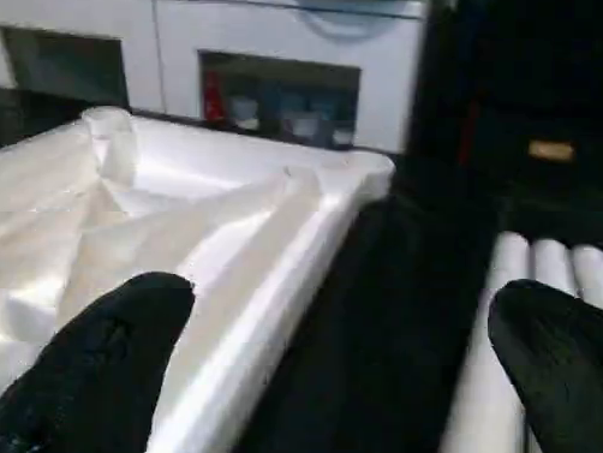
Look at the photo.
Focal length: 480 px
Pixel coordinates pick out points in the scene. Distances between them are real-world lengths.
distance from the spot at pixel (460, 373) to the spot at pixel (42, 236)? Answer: ~323 millimetres
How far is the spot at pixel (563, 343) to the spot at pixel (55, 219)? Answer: ~403 millimetres
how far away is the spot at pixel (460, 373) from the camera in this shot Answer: ~280 millimetres
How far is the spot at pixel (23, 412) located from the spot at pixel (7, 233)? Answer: ~370 millimetres
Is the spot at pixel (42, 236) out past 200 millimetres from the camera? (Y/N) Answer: Y
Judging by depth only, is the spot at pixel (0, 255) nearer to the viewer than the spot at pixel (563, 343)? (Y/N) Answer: N
